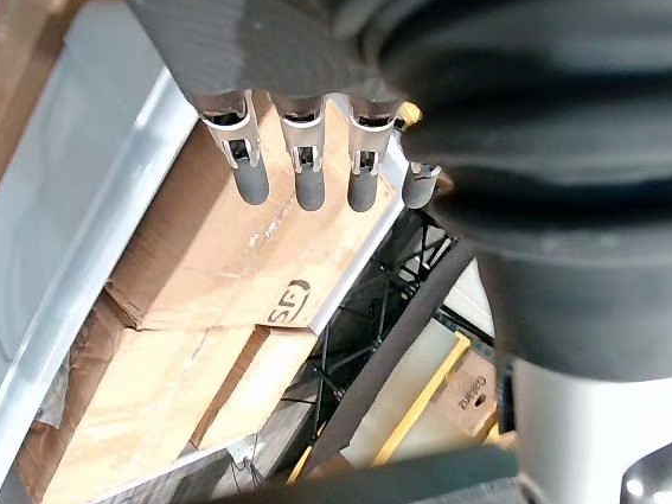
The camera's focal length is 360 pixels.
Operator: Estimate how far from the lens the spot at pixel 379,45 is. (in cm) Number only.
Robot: 6.3
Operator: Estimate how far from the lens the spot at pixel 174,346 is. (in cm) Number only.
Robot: 37.6
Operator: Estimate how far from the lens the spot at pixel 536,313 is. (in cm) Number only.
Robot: 5.5
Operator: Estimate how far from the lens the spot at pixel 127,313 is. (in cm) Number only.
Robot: 31.6
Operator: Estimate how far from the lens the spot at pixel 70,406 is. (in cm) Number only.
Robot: 33.2
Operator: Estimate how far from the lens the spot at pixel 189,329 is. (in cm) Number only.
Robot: 37.4
